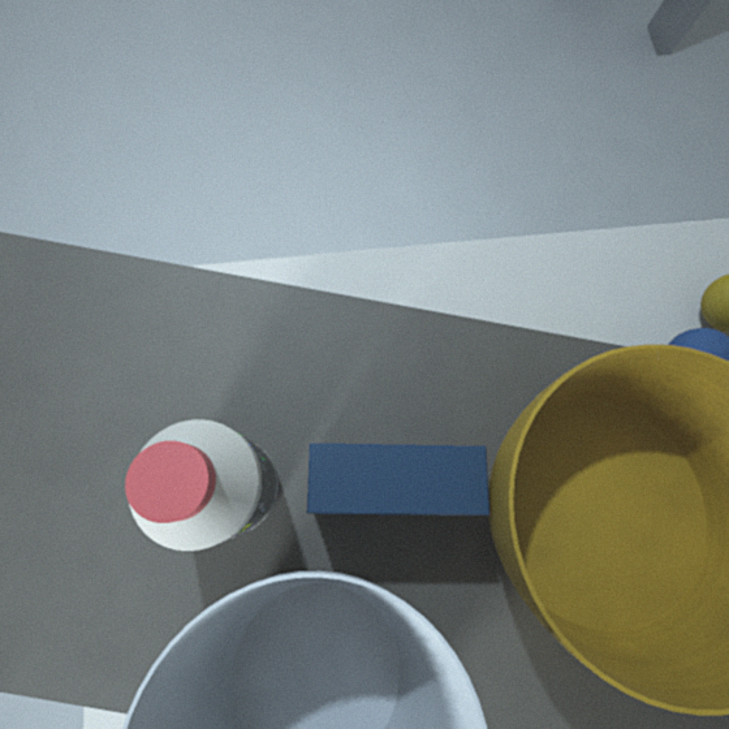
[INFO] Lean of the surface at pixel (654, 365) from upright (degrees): 6°
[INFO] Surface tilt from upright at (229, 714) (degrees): 14°
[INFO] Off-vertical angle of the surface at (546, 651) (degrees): 90°
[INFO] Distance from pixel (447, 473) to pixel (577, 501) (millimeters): 106 mm
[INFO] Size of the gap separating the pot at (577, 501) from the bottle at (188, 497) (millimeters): 112 mm
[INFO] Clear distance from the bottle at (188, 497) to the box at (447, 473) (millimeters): 21 mm
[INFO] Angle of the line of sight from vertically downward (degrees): 15°
